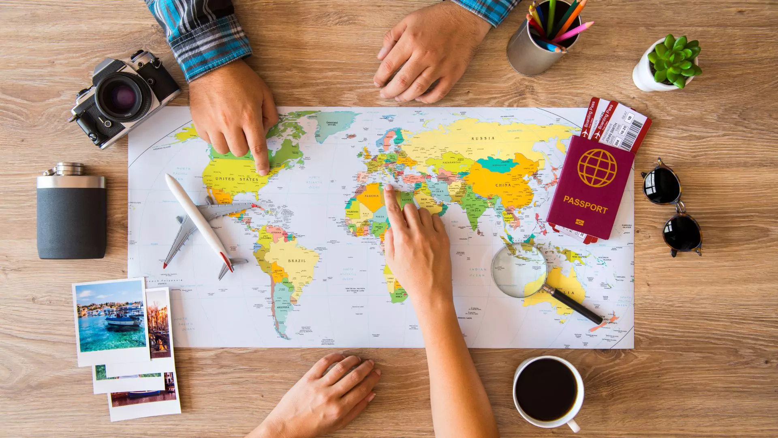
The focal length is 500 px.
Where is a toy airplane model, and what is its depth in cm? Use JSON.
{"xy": [202, 224], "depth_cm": 68.1}
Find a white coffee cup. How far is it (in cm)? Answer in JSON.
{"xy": [569, 412], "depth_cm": 64.3}
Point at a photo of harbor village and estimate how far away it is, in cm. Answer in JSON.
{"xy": [110, 316], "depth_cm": 69.6}
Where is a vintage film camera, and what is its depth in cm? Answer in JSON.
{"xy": [122, 97], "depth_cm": 66.0}
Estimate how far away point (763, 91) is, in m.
0.69
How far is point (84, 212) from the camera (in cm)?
66.8
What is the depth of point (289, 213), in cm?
70.1
